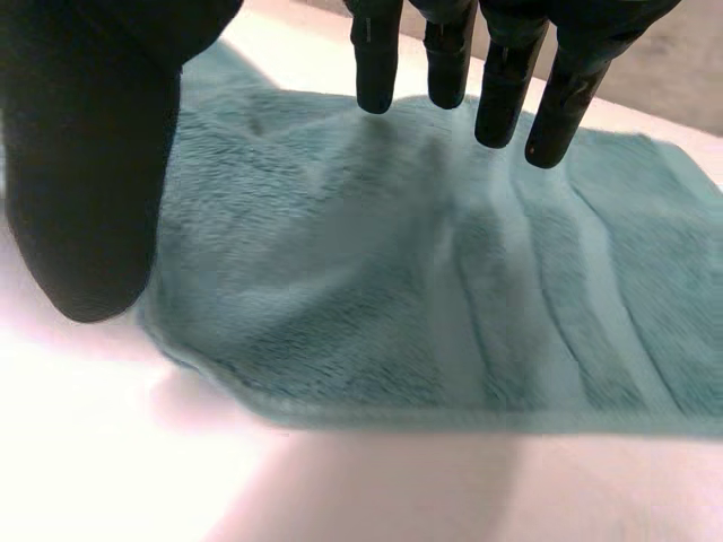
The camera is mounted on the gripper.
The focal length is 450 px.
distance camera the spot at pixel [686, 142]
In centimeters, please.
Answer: Roughly 47.7 cm.
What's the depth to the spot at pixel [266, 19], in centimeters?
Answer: It's roughly 64.6 cm from the lens.
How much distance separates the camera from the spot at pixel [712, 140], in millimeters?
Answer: Approximately 496 mm.
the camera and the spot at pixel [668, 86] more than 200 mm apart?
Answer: Yep.
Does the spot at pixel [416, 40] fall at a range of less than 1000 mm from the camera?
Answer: Yep.
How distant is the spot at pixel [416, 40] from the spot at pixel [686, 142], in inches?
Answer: 14.9 in
